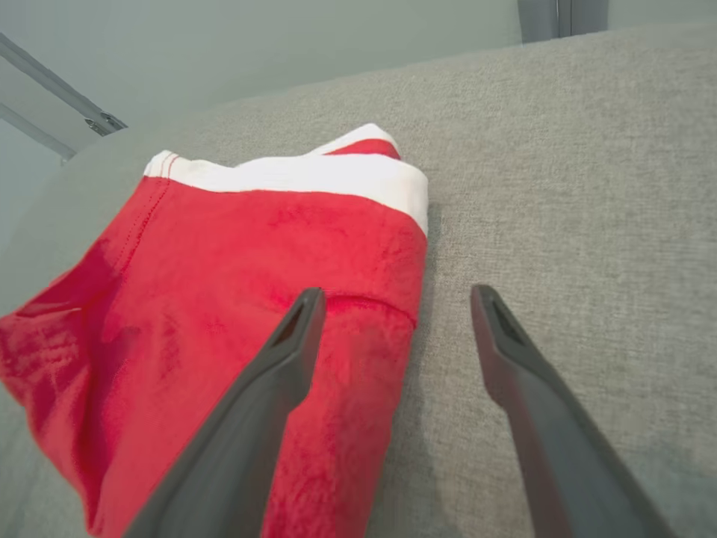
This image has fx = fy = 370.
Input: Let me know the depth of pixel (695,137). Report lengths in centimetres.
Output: From the viewpoint of this photo, pixel (695,137) is 13.4 cm away.
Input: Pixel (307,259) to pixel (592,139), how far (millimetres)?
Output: The estimated distance from pixel (592,139) to pixel (307,259) is 135 mm.
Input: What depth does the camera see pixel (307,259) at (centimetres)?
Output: Relative to the camera, pixel (307,259) sits at a depth of 16.2 cm.
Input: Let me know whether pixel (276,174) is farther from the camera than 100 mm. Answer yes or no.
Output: yes
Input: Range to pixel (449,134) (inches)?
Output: Relative to the camera, pixel (449,134) sits at a depth of 7.5 in.
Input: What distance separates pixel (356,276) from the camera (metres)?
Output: Along the camera's viewing axis, pixel (356,276) is 0.145 m out.
